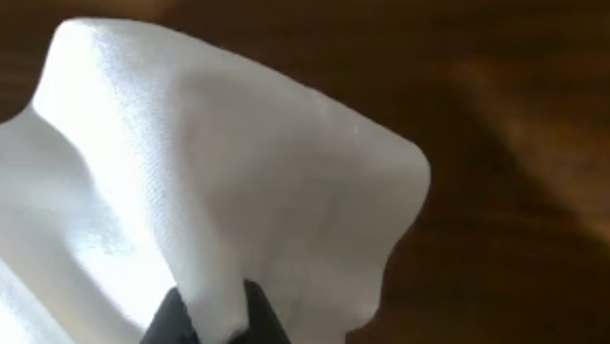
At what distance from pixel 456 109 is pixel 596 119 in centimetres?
2.5

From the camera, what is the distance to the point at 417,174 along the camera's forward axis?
0.472 ft

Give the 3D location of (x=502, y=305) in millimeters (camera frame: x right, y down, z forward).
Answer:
(39, 26, 148)

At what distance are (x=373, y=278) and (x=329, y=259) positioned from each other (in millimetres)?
13

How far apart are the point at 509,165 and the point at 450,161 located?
11 millimetres

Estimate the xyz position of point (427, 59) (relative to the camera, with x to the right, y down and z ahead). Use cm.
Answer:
(2.5, -2.3, 14.2)

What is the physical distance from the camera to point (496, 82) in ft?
0.458

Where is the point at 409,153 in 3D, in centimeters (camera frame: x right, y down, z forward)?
(2.1, -0.4, 14.3)

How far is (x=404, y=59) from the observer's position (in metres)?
0.143

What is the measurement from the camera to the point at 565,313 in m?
0.145

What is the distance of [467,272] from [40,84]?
0.352 ft

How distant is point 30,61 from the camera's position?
6.47 inches

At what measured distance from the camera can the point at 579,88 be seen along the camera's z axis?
0.448 ft

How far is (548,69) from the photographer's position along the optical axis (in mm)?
137

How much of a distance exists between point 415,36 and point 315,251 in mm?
49

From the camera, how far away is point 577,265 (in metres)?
0.143

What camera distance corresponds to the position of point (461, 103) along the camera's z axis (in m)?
0.142

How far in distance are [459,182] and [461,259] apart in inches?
0.63
